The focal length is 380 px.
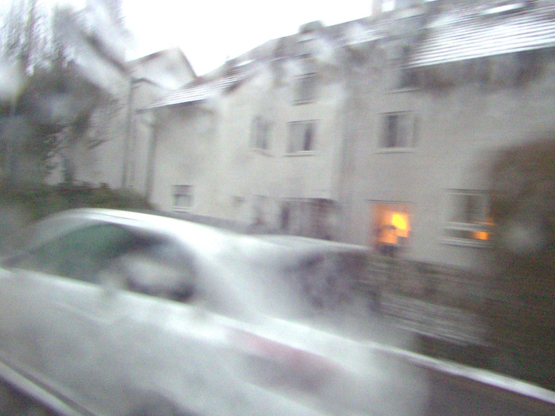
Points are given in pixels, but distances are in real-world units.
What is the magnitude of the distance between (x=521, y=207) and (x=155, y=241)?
4470 millimetres

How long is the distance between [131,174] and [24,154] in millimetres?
6407

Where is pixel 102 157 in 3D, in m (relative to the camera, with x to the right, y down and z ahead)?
(-9.06, -2.51, 19.87)

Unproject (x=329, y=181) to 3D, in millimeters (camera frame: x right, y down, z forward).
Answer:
(1824, -907, 13275)

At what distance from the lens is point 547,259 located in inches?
174

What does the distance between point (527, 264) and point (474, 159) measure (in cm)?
343

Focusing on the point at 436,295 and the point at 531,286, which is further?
the point at 531,286

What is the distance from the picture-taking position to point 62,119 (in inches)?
501

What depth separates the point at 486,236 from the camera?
4.94m

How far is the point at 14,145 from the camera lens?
47.0 ft

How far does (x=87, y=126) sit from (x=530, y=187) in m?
12.8

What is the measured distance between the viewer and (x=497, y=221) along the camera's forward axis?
468 cm

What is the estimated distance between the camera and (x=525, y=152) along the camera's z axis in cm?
497

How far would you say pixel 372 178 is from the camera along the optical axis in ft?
40.6

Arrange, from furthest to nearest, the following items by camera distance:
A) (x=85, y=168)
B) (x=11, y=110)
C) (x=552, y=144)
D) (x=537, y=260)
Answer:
(x=85, y=168), (x=11, y=110), (x=537, y=260), (x=552, y=144)

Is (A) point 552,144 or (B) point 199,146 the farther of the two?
(B) point 199,146

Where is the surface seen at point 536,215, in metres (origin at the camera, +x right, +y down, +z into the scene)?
(3.09, 0.09, 4.43)

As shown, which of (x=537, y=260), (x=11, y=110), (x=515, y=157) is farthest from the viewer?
(x=11, y=110)

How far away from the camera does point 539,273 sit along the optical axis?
4.71 m

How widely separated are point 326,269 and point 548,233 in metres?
3.82

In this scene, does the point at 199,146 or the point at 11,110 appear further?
the point at 11,110

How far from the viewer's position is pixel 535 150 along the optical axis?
472 cm

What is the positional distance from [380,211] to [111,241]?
10.9m
